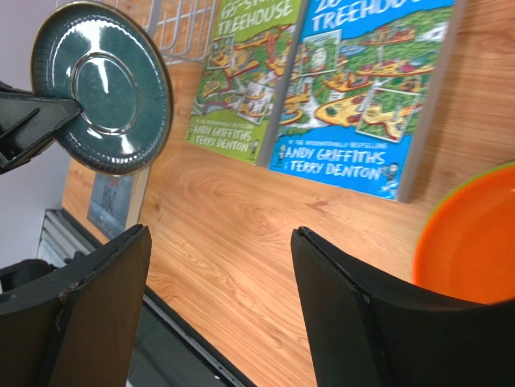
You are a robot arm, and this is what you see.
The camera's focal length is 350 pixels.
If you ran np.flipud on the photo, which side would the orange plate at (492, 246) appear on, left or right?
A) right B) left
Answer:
A) right
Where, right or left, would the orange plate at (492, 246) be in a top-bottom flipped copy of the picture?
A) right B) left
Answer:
A) right
